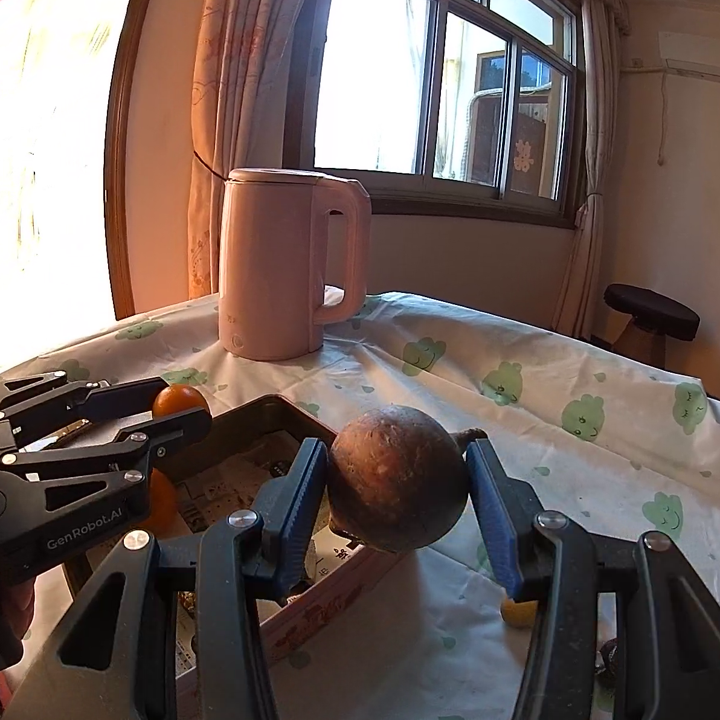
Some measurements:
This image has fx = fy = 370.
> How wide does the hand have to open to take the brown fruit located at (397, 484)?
4.2 cm
